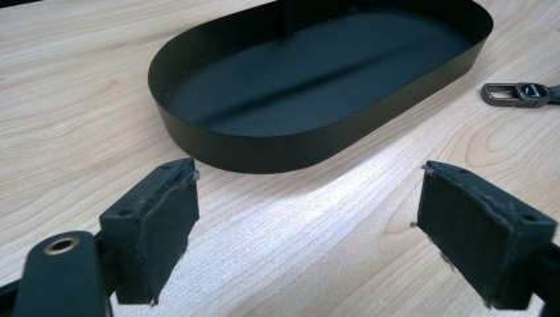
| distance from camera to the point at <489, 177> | 16.6 centimetres |
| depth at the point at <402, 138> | 18.8 centimetres |
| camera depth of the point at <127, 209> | 6.6 centimetres |
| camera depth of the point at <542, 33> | 28.3 centimetres |
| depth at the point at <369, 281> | 12.8 centimetres |
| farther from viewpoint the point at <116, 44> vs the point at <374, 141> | the point at <116, 44> |
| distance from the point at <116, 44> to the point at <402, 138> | 26.9 centimetres |
